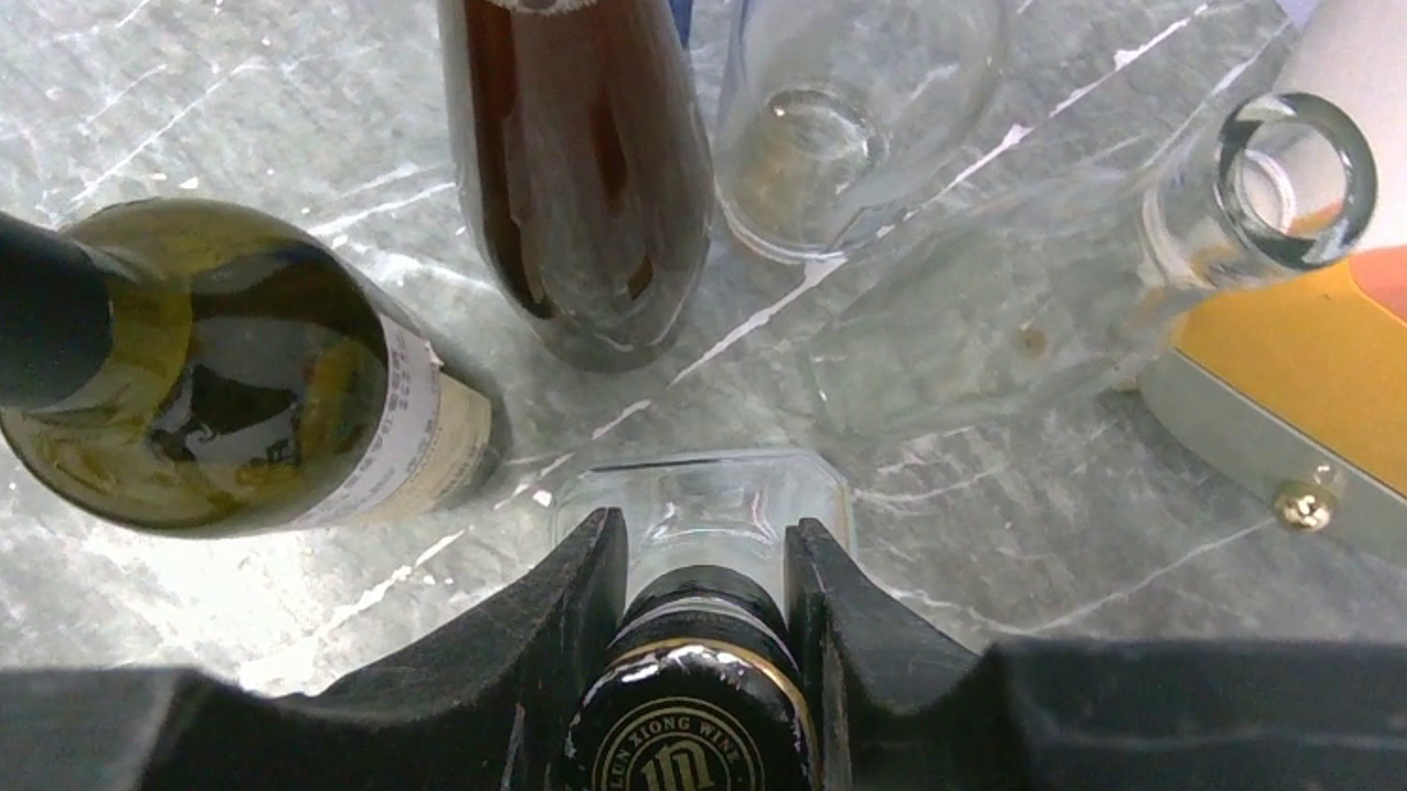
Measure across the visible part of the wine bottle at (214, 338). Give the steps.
True span ≈ 6.8 cm
Endpoints: (204, 535), (222, 204)
Span in pixels = √((222 - 204)² + (535 - 204)²) = 331 px
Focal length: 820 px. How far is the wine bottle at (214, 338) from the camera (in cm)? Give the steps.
Depth = focal length × true span / span in pixels = 820 × 6.8 / 331 = 16.8 cm
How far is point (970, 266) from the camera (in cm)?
19.8
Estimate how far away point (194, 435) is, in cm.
15.2
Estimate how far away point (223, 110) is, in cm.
35.7
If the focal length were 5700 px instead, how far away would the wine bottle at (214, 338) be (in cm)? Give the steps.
Depth = focal length × true span / span in pixels = 5700 × 6.8 / 331 = 117.1 cm
